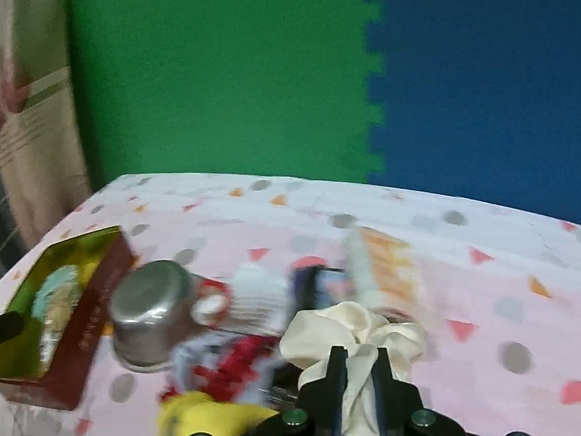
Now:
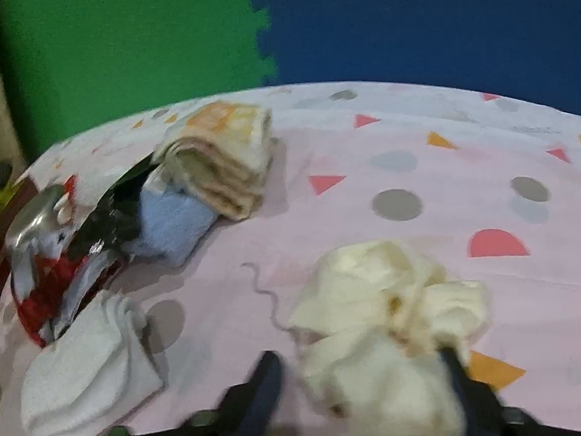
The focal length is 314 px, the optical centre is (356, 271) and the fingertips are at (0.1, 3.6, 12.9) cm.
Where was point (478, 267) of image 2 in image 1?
[566, 411]
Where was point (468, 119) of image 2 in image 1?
[556, 258]
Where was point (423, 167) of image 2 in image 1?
[528, 317]
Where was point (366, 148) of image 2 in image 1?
[486, 291]
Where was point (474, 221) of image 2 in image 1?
[563, 373]
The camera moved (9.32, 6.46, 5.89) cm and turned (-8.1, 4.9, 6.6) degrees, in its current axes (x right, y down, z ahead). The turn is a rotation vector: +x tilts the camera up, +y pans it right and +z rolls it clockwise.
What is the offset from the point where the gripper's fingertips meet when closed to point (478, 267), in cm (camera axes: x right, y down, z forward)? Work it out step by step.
Same point in image 1: (566, 411)
Lens distortion: too large to triangulate
Depth by eye ≈ 15.5 cm
Right of the camera ≈ 6.3 cm
Down from the camera ≈ -0.2 cm
From the fingertips = (right, down, depth) - fingertips = (6.3, -0.2, 15.5) - (0.1, 3.6, 12.9) = (6.2, -3.8, 2.6) cm
Between the fingers? no
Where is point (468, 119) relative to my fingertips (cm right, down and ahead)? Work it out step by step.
Same point in image 1: (556, 258)
Lens distortion: too large to triangulate
Depth by eye ≈ 27.4 cm
Right of the camera ≈ 11.2 cm
Down from the camera ≈ -15.2 cm
From the fingertips = (right, down, depth) - fingertips = (11.2, -15.2, 27.4) - (0.1, 3.6, 12.9) = (11.1, -18.8, 14.5) cm
Between the fingers? no
